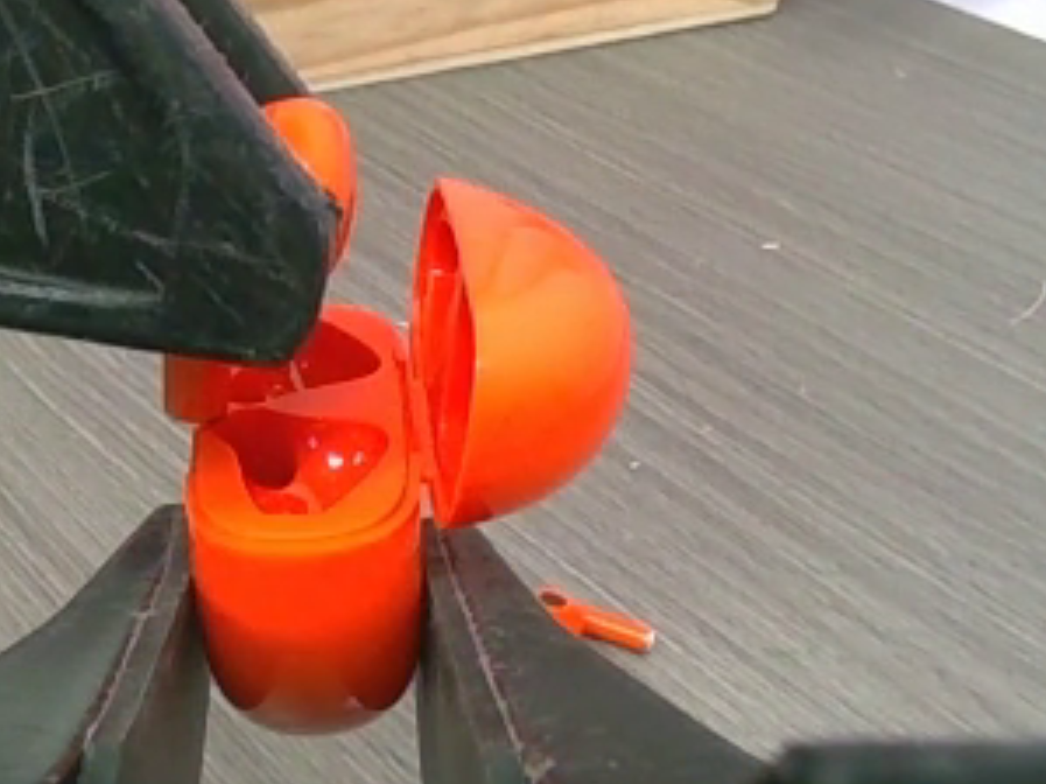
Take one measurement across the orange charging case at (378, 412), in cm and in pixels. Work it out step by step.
True size ≈ 4.7 cm
Edges: (203, 629), (540, 213)
Apparent size = sqrt((540 - 203)^2 + (629 - 213)^2) = 535 px
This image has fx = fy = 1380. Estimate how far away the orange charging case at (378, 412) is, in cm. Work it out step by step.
Distance = focal length * true size / apparent size = 1380 * 4.7 / 535 = 12.1 cm
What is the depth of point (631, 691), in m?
0.094
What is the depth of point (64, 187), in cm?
10.2
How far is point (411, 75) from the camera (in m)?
0.566
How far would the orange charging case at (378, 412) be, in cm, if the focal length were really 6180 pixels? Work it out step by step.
Distance = focal length * true size / apparent size = 6180 * 4.7 / 535 = 54.3 cm
